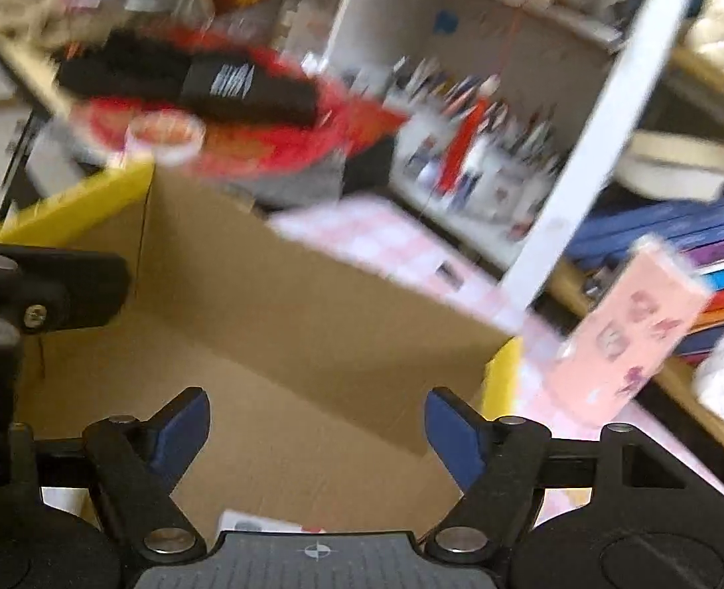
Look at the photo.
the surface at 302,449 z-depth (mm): 302
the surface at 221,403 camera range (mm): 305
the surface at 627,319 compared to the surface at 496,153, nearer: surface at 627,319
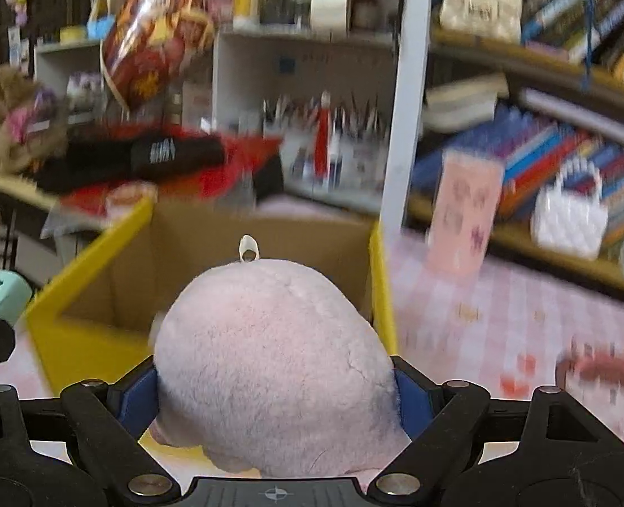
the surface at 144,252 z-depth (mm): 419
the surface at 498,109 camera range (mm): 642
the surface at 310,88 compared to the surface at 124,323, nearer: surface at 124,323
